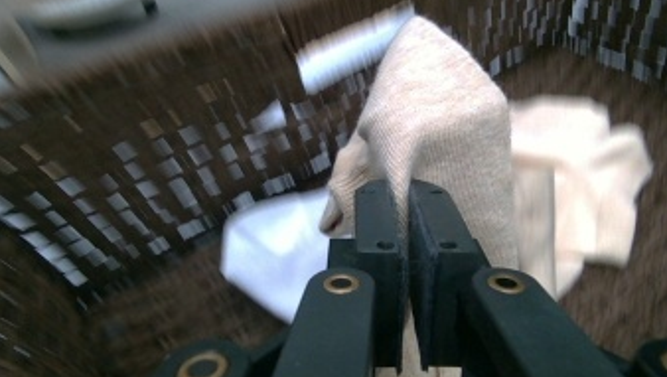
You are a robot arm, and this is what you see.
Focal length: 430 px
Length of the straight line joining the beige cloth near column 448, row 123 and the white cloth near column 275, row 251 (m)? It's about 0.122 metres.
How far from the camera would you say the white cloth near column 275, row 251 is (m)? I'd say 0.213 metres.
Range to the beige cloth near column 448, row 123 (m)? It's about 0.119 metres away.
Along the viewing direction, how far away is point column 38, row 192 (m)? Maybe 0.179 metres.
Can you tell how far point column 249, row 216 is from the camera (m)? I'd say 0.228 metres.
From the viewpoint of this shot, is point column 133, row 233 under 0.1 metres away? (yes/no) No.
